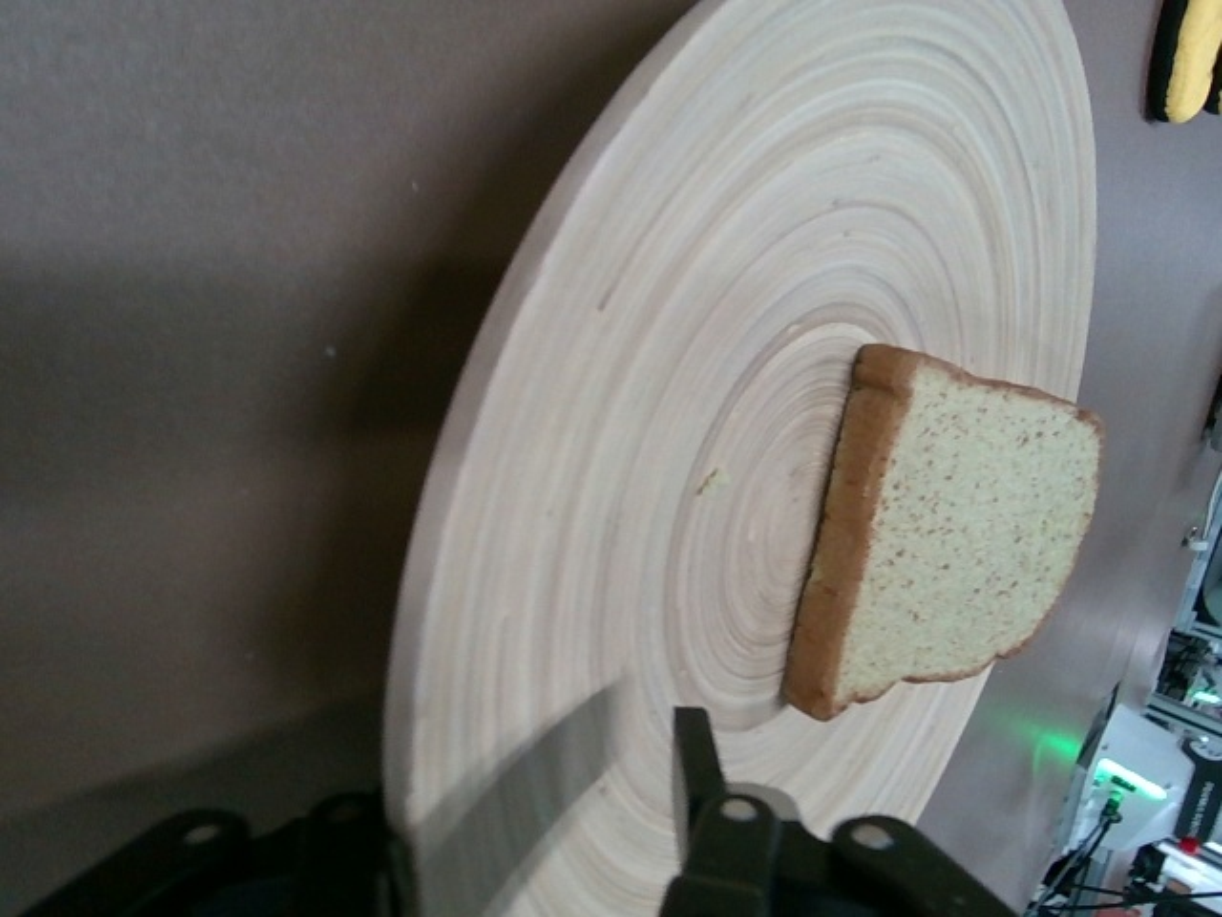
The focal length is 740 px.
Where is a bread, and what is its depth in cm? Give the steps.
Position in the image: (965, 476)
Edges: (918, 680), (986, 380)
Apparent size = √((986 − 918)² + (680 − 380)²) = 308 px
Physical size ≈ 10.4 cm
Distance from the camera = focal length × physical size / apparent size = 740 × 10.4 / 308 = 25.0 cm
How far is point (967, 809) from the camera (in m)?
0.564
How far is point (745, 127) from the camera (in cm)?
13.1
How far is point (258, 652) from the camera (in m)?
0.122
